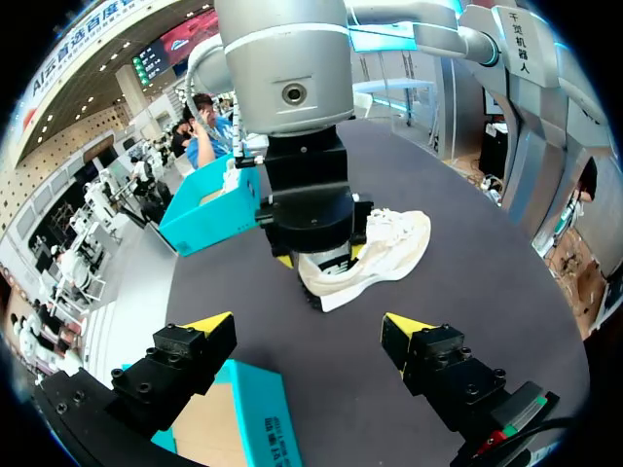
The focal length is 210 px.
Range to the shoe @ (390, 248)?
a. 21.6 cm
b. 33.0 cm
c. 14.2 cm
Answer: b
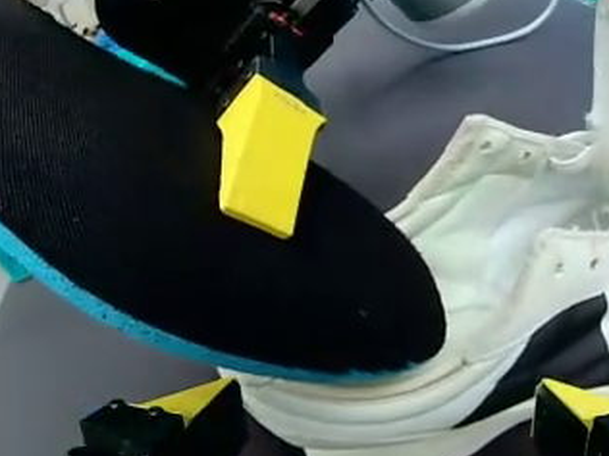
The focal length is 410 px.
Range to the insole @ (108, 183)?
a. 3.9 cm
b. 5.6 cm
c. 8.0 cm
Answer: c
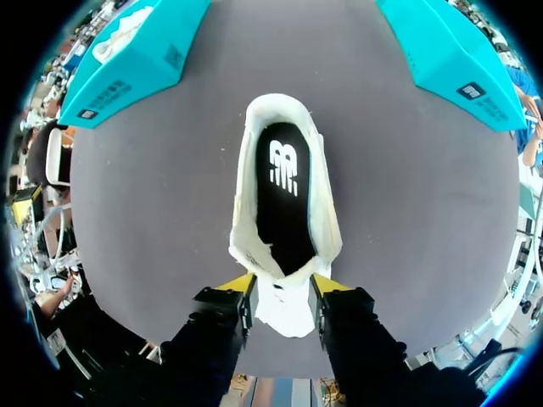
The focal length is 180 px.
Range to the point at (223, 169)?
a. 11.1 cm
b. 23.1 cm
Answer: b
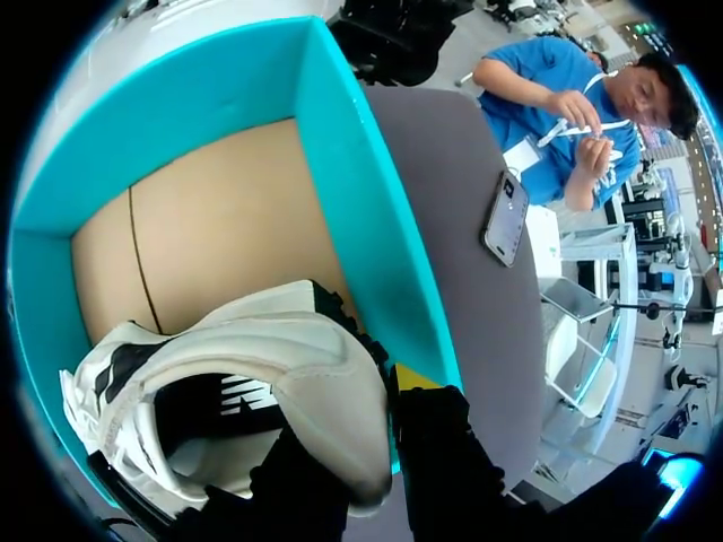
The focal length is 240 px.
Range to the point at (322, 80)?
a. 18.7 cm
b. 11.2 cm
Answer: b
